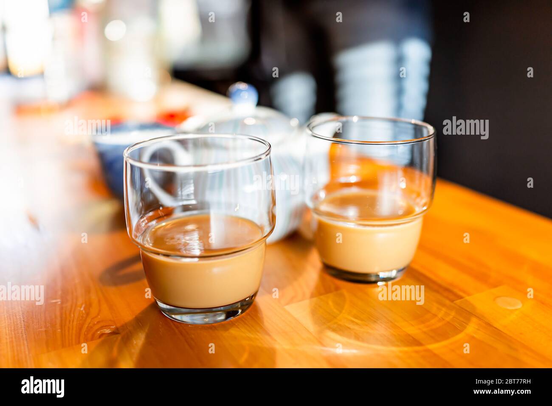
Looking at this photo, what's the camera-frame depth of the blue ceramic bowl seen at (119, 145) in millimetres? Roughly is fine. 552
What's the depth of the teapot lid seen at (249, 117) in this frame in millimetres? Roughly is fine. 517
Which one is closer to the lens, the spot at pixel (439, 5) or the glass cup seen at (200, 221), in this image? glass cup seen at (200, 221)
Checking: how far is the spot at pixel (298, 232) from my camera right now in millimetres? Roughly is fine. 538
